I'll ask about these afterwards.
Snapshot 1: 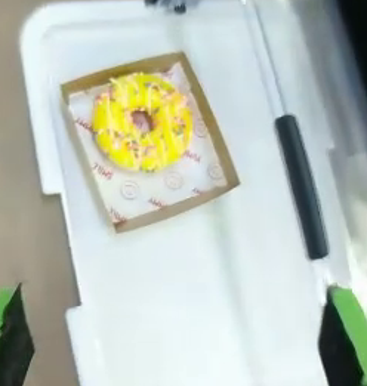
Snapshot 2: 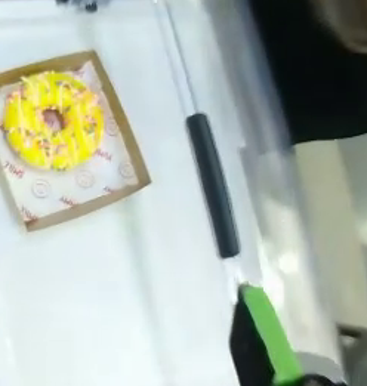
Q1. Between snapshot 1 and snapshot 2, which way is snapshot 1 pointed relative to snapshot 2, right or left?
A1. Left.

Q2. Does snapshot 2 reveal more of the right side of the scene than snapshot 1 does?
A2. Yes.

